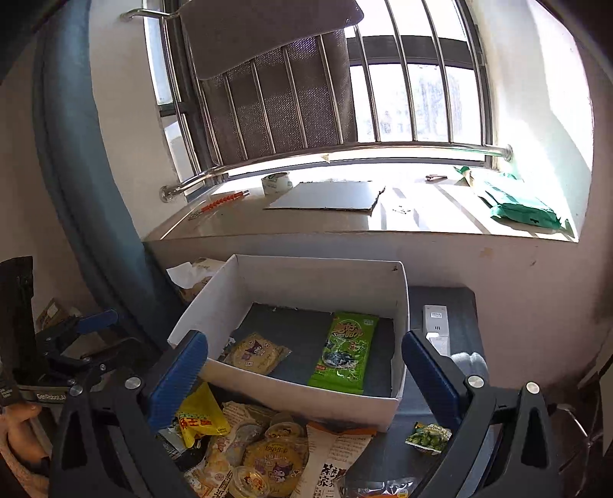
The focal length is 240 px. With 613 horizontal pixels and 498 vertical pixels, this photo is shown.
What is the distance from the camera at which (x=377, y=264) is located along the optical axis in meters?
0.327

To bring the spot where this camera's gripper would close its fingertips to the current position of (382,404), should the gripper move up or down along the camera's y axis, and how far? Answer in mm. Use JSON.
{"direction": "down", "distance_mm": 86}

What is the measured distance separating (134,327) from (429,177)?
3.534 feet

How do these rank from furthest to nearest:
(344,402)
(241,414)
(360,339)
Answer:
1. (360,339)
2. (241,414)
3. (344,402)

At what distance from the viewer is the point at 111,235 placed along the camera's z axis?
1.608 feet

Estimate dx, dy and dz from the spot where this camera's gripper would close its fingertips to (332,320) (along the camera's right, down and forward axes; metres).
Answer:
(0.052, 0.060, 0.275)

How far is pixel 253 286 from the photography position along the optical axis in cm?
44.6

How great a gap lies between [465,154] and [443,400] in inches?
38.30

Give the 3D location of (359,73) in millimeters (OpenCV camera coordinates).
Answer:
(186, -623, 561)

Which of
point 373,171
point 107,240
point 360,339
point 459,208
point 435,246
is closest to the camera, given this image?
point 360,339

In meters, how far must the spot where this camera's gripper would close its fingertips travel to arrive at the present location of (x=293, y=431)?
0.196

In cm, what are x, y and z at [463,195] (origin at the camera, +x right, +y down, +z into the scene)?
(40.5, -17.4, 47.0)

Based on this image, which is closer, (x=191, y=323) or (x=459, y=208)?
(x=191, y=323)

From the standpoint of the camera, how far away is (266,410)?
0.914 feet

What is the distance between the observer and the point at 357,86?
0.595 metres

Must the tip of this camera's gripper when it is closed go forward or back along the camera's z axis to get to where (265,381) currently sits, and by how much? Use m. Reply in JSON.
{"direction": "forward", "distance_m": 0.084}

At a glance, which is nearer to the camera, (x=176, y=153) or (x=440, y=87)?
(x=440, y=87)

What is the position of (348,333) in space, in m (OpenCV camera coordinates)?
(0.074, 0.109, 0.358)

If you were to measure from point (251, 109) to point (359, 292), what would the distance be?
772 mm

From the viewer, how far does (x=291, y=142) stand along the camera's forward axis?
775 mm

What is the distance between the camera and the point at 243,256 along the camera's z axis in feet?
1.348

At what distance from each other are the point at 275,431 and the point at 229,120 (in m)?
0.976

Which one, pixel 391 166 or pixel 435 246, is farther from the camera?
pixel 391 166

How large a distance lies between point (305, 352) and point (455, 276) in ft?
1.045

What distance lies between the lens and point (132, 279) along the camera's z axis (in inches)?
22.39

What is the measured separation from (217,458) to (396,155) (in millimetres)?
997

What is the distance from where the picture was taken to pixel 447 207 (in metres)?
0.430
